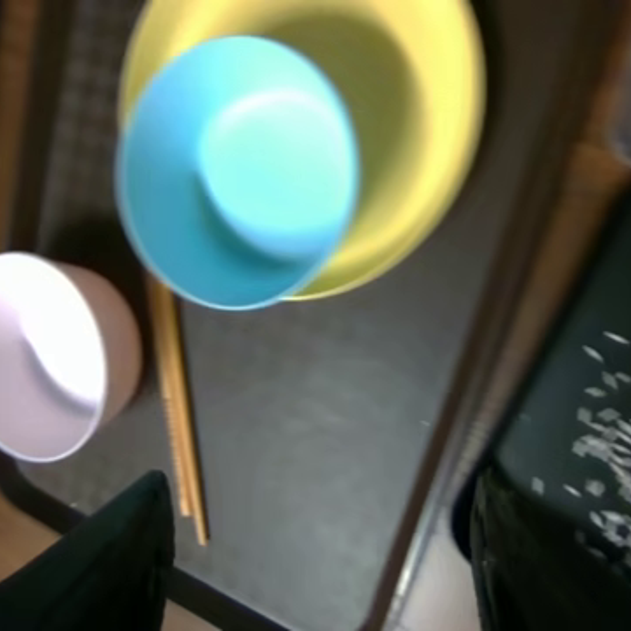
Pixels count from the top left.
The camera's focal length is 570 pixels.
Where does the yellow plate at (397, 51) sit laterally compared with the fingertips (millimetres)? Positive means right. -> 37
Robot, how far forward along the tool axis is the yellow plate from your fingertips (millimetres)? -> 219
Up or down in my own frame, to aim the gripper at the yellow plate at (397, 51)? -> up
